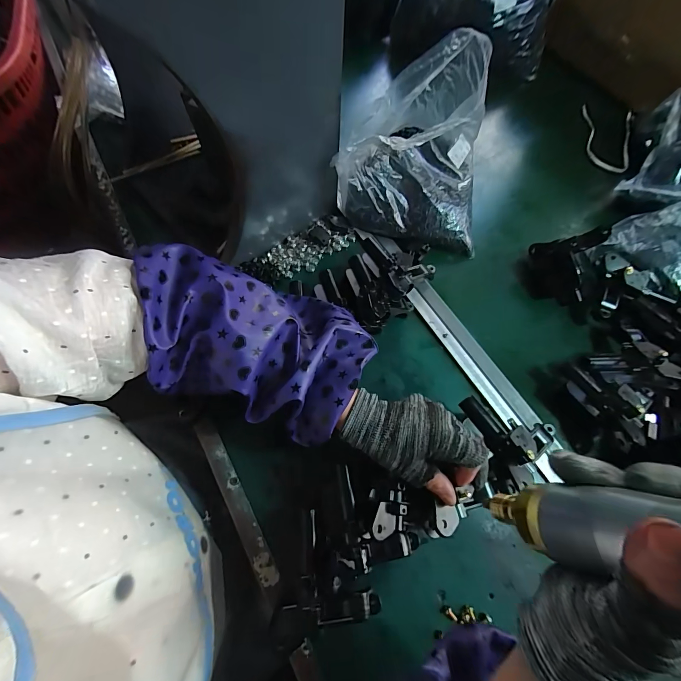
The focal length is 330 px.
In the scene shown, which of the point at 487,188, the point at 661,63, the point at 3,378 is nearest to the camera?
the point at 3,378

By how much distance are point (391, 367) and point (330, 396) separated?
140 mm

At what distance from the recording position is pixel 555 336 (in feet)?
1.454

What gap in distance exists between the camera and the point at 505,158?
1.836ft

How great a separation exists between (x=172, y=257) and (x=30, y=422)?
0.462 ft

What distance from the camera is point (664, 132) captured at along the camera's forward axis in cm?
52.4

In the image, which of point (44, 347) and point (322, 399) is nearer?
point (44, 347)

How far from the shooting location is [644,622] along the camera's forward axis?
113 mm

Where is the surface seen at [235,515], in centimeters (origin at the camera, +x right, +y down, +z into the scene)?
(-10.1, 16.8, 31.7)

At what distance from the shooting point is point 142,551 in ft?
0.679

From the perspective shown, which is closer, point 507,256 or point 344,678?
point 344,678

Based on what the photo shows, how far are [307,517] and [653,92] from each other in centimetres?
91.2

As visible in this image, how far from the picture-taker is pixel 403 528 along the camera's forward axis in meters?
0.282

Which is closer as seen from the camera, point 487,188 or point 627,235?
point 627,235

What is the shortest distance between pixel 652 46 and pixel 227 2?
74.2 cm

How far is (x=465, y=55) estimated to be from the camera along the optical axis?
347 millimetres

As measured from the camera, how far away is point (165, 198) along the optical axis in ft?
1.508

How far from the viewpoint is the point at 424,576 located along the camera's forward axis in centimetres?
31.1

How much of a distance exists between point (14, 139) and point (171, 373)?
614 millimetres

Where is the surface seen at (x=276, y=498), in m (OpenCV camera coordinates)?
(-0.062, 0.153, 0.320)

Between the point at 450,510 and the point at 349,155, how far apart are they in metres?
0.387

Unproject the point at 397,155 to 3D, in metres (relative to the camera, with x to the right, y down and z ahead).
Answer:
(0.070, -0.229, 0.410)

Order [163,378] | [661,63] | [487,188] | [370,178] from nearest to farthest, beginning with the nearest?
[163,378]
[370,178]
[487,188]
[661,63]
